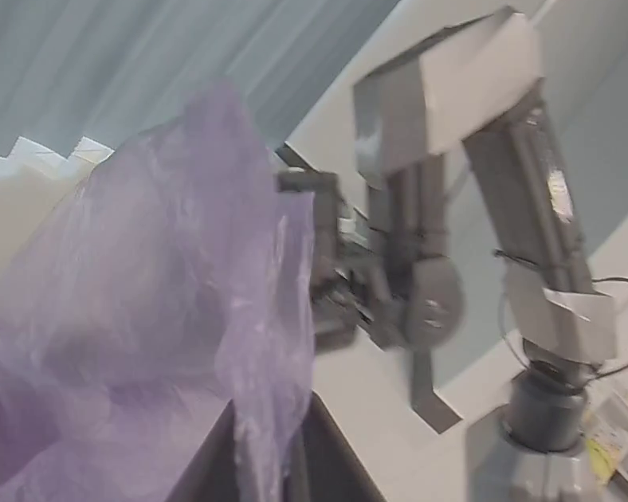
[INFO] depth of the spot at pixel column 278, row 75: 142.3 centimetres.
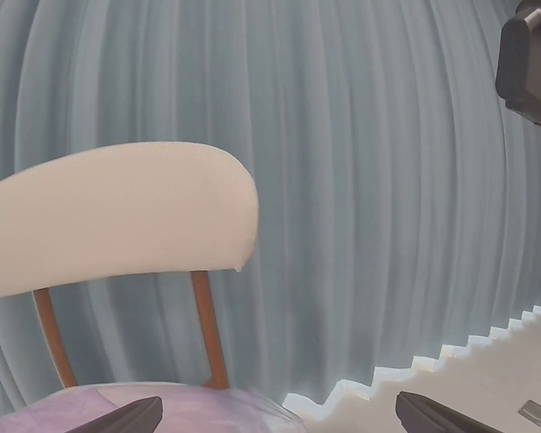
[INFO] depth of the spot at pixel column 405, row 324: 84.6 centimetres.
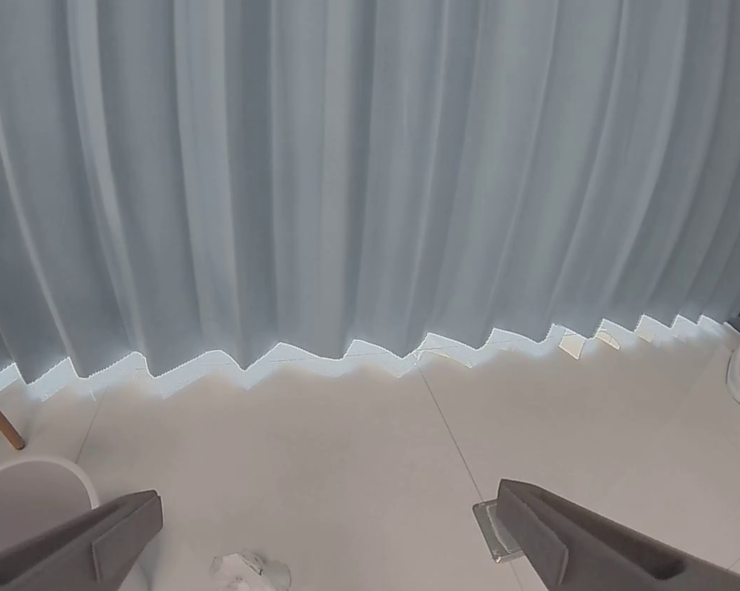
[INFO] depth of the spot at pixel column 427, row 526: 55.8 centimetres.
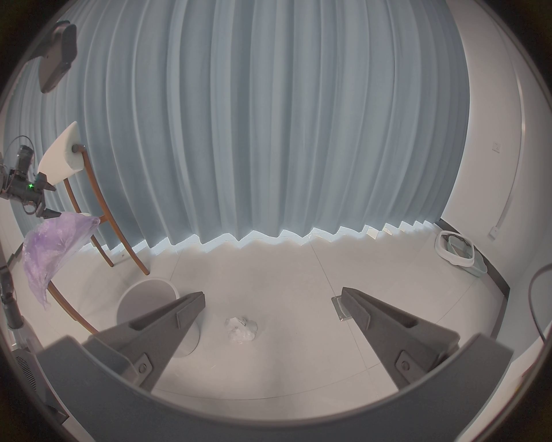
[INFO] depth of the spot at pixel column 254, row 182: 76.9 centimetres.
